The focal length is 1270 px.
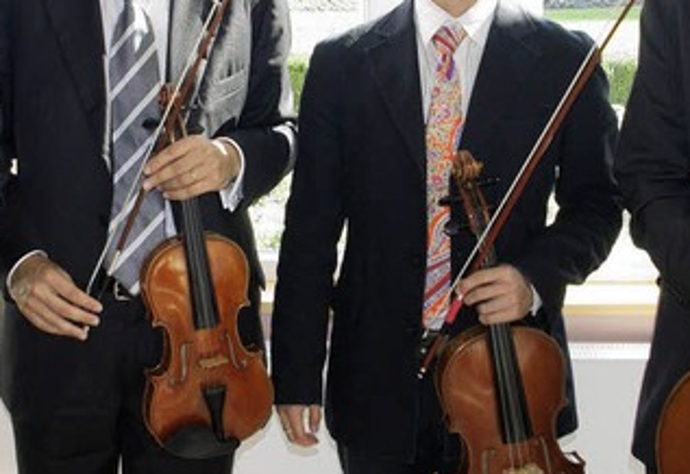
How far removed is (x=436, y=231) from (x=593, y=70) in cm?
35

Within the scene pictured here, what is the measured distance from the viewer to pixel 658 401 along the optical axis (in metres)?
1.93

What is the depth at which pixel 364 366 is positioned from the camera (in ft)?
6.71

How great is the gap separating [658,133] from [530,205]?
247 mm

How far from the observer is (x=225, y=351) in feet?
6.39

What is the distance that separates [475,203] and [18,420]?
0.85 meters

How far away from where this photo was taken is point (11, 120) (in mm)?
2097

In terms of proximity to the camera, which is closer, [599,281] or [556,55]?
[556,55]

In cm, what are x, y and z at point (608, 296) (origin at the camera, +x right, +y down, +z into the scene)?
(62, 14, 304)

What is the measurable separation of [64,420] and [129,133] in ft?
1.56

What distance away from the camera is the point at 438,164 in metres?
2.00

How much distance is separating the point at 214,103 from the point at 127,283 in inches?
12.8

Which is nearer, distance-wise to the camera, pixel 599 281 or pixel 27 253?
pixel 27 253

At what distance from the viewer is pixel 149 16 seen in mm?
2062

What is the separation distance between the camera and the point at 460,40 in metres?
2.02

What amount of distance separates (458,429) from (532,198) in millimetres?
405

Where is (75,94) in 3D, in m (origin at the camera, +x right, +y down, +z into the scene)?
(-0.43, -0.23, 2.02)

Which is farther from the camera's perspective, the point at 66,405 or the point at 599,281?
the point at 599,281

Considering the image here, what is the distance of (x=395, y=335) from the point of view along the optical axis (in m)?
2.02

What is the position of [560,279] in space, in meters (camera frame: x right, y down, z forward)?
(0.33, 0.06, 1.94)

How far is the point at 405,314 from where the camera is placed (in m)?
2.01
